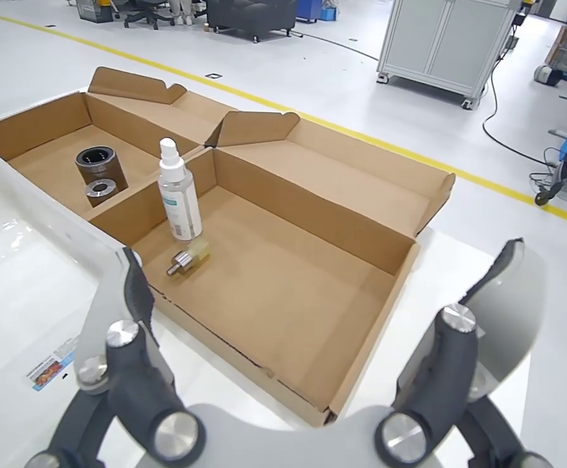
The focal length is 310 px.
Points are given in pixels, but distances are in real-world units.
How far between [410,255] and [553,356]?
39.64 inches

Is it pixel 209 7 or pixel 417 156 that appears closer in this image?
pixel 417 156

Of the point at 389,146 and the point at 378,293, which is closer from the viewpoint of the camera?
the point at 378,293

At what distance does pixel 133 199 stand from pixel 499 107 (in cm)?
289.9

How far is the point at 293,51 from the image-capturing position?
2.877m

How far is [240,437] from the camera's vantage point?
5.9 centimetres

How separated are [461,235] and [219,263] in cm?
121.9

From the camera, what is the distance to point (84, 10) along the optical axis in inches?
133.38

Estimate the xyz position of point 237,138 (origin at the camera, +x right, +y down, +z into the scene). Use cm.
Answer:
(-7.5, -15.2, 48.4)

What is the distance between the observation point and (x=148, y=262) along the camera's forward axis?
15.30 inches

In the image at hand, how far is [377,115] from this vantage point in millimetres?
2000

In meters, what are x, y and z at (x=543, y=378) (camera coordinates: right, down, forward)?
(0.801, 0.451, 0.845)

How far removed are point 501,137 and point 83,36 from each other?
149.81 inches

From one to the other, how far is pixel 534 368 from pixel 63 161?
4.359 feet

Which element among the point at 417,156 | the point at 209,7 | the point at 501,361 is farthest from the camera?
the point at 209,7

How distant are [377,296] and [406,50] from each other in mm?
2436

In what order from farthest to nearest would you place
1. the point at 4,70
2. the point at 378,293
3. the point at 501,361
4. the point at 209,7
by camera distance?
1. the point at 209,7
2. the point at 4,70
3. the point at 378,293
4. the point at 501,361

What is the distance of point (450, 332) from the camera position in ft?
0.252

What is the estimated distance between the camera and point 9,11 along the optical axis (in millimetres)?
3614

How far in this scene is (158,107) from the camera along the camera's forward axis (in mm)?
636

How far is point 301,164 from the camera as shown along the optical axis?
0.494m

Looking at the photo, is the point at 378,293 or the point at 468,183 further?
the point at 468,183

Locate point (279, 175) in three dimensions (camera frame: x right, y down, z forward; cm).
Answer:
(-0.8, -8.0, 41.4)
